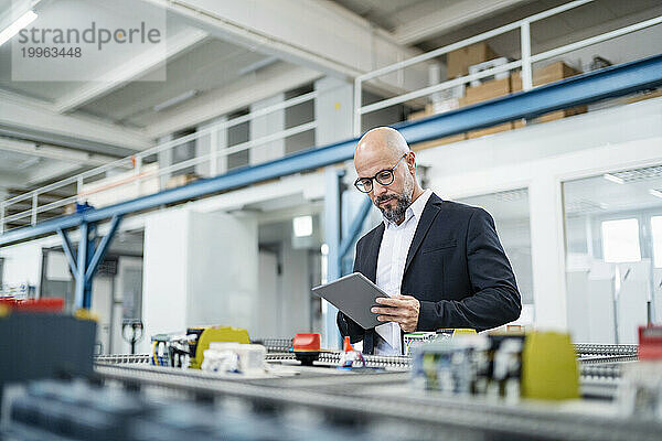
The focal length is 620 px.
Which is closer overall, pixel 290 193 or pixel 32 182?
pixel 290 193

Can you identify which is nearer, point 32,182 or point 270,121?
point 270,121

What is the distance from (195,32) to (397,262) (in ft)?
25.2

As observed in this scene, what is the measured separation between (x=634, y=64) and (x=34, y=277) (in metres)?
12.7

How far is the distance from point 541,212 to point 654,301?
1153 mm

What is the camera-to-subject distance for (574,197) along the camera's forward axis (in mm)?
5352

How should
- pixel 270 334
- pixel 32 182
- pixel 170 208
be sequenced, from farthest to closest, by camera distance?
pixel 32 182
pixel 270 334
pixel 170 208

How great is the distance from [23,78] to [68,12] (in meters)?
2.82

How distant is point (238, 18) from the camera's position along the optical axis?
289 inches

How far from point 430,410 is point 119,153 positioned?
14850 mm

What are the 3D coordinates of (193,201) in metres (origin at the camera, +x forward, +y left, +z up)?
(10.26, 2.26, 0.32)

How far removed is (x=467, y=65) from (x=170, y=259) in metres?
5.14

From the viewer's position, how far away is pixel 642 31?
835cm

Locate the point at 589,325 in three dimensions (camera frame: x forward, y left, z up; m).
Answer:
(5.14, -2.14, -0.87)

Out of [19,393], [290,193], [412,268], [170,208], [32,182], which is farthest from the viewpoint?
[32,182]

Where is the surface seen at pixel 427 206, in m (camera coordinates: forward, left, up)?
(2.65, -0.41, 0.06)

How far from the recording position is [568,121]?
5590 mm

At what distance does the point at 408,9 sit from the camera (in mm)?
9305

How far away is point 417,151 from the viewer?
277 inches

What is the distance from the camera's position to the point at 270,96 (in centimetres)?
1165

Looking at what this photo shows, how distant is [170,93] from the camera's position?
12219mm

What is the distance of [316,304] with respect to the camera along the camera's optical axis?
13.7 meters
